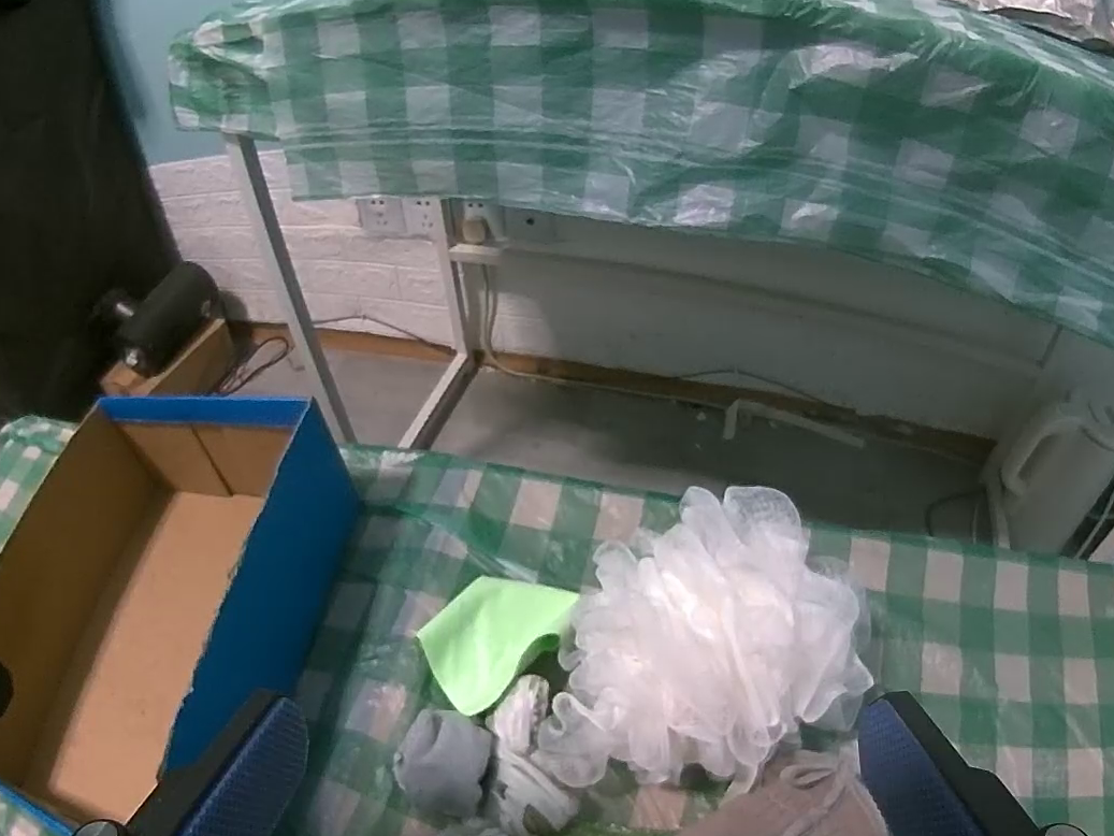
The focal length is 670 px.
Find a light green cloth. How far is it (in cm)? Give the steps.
Pixel: (494, 623)
Edge pixels: (439, 684), (542, 584)
Size in pixels = √((542 − 439)² + (684 − 584)²) = 144 px
Actual size ≈ 9.0 cm
Distance from the camera = focal length × actual size ÷ size in pixels = 670 × 9.0 ÷ 144 = 41.9 cm
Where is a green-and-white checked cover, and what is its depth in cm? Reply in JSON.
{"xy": [751, 100], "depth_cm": 34.0}
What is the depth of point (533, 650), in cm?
37.0
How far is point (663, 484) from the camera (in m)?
0.97
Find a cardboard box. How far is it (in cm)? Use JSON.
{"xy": [160, 585], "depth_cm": 44.8}
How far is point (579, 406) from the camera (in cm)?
107.0
